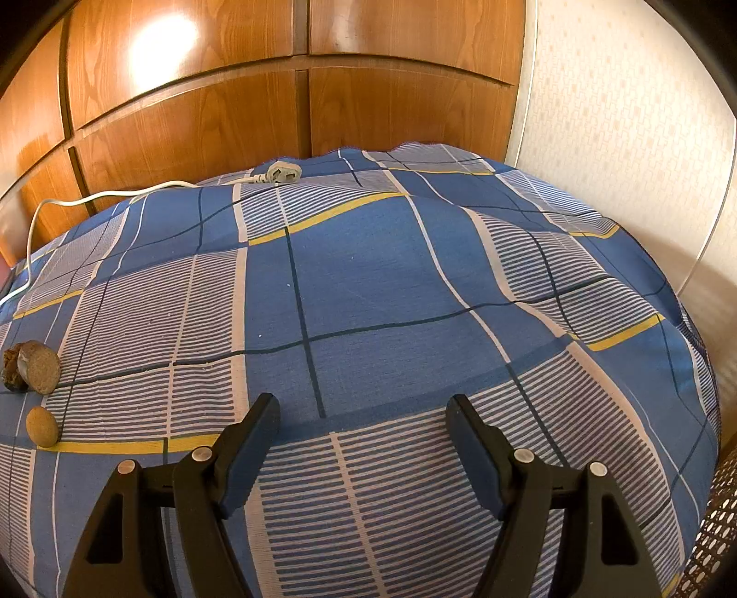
> What distance separates the spot at (x=360, y=325) from the camera? Report lengths in inches.
6.1
> How far away from the viewer does the checked table cloth located at (x=369, y=276) sit? Report lengths in inches.
7.2
> Where along the depth axis is the spot at (x=497, y=531), counting from the camera? Report lengths in inches.
3.1
> What's the range from the camera to the spot at (x=394, y=487)? Report lengths in inches.
3.8
> Any idea how far the checked table cloth located at (x=369, y=276) is from the spot at (x=150, y=484)? Report lengths in inches.
6.5
> Is the spot at (x=150, y=484) or is the spot at (x=353, y=155) the farther one from the camera?
spot at (x=353, y=155)
